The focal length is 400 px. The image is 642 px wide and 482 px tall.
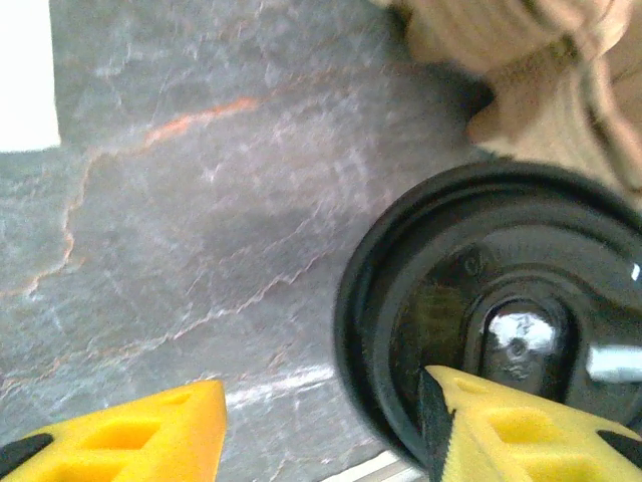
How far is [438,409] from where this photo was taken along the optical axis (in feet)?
0.26

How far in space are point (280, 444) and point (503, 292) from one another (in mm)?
139

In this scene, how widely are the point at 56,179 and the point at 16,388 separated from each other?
0.08 m

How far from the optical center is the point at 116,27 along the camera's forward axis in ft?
0.52

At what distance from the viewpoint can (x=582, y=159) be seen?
7.63 inches

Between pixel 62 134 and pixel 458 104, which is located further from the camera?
pixel 458 104

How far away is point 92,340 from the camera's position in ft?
0.50

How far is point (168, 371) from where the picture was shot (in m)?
0.17

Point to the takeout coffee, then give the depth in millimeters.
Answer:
(441,301), 103 millimeters

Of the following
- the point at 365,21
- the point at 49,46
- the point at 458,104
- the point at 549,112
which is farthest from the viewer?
the point at 458,104

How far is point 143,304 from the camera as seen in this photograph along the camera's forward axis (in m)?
0.16

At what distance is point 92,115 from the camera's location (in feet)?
0.51

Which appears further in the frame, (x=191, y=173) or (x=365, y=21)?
(x=365, y=21)

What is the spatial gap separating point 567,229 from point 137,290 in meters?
0.15

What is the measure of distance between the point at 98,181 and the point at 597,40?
8.90 inches

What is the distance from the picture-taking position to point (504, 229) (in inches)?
3.87

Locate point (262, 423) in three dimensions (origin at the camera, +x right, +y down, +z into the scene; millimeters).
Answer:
(-26, 86, 187)

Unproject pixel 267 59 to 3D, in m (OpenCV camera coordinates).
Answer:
(-0.024, -0.088, 0.191)
